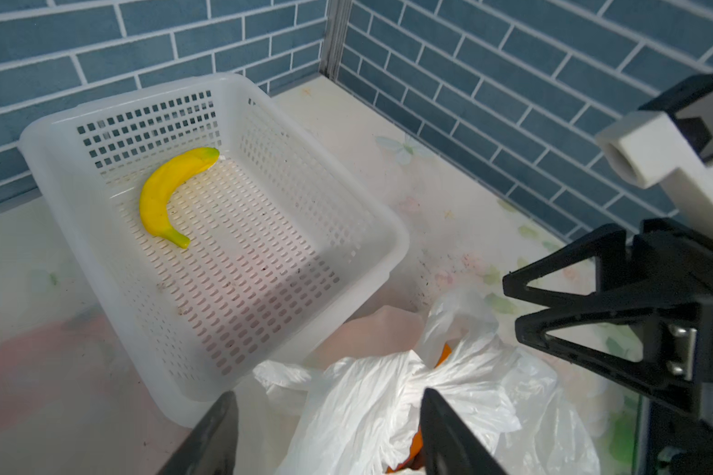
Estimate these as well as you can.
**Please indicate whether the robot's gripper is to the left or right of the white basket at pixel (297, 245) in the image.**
Right.

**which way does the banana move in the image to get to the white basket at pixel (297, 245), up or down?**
Down.

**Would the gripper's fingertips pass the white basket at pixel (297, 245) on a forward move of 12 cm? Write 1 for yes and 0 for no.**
0

